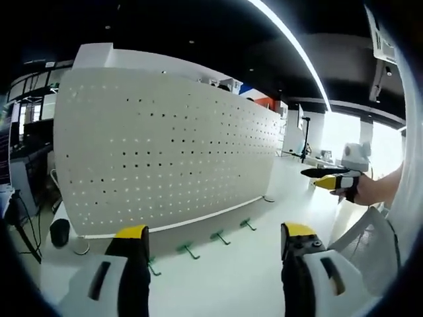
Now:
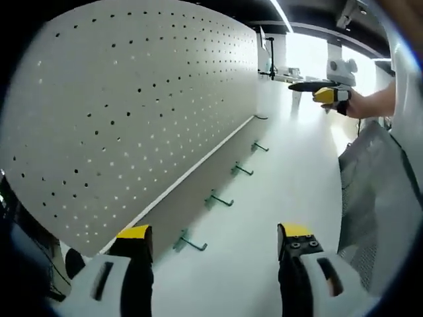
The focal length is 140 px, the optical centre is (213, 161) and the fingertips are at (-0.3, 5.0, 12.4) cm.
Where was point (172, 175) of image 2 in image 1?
[165, 219]
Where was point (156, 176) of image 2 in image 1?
[153, 214]
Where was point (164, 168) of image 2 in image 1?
[161, 212]
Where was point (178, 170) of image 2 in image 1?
[170, 219]
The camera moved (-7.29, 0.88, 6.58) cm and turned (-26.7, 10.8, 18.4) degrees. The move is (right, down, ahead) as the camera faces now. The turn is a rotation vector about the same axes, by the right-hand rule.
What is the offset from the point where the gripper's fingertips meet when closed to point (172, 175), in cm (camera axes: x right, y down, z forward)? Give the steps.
In image 1: (165, 219)
Lens distortion: small
Without the rotation = (165, 219) rotated by (26.7, -10.8, -18.4) degrees = (150, 169)
Shift in x = 150 - 172 = -22 px
Pixels from centre = 150 - 213 = -63 px
Depth = (focal length * move right - pixels from centre * move ahead) / shift = (140 * (-7.29) - (-63) * 6.58) / (-22) = (-1020.6 - (-414.54)) / (-22) = -606.06 / (-22) = 27.5 cm
Right of the camera ~ -8.5 cm
Down from the camera ~ 2.8 cm
Offset = (right, down, depth) - fingertips = (-8.5, 2.8, 27.5) - (-0.3, 5.0, 12.4) = (-8.2, -2.2, 15.1) cm
Would the fingertips close on that exact spot? no
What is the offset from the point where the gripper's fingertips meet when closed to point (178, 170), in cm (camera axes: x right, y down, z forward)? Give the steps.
In image 1: (170, 219)
Lens distortion: small
Without the rotation = (170, 219) rotated by (26.7, -10.8, -18.4) degrees = (155, 167)
Shift in x = 155 - 178 = -23 px
Pixels from centre = 155 - 213 = -58 px
Depth = (focal length * move right - pixels from centre * move ahead) / shift = (140 * (-7.29) - (-58) * 6.58) / (-23) = (-1020.6 - (-381.64)) / (-23) = -638.96 / (-23) = 27.8 cm
Right of the camera ~ -7.2 cm
Down from the camera ~ 1.9 cm
Offset = (right, down, depth) - fingertips = (-7.2, 1.9, 27.8) - (-0.3, 5.0, 12.4) = (-6.9, -3.1, 15.4) cm
Would the fingertips close on that exact spot? no
